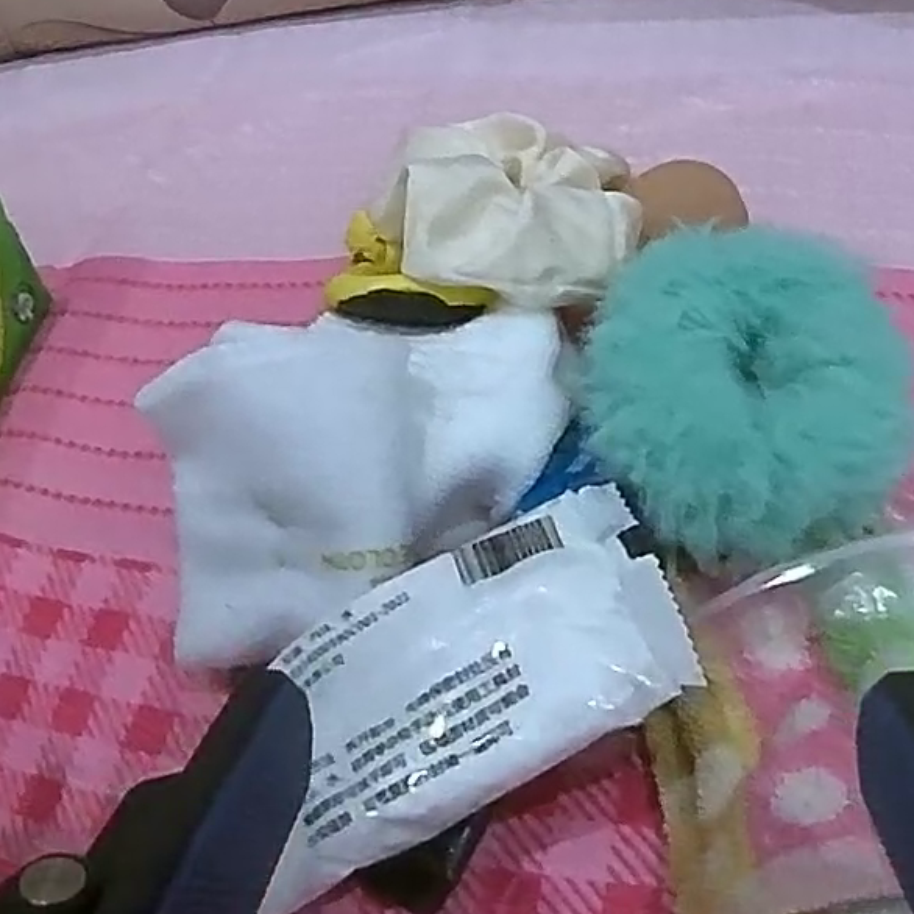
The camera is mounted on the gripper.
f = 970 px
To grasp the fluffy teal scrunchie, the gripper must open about 7.3 centimeters.
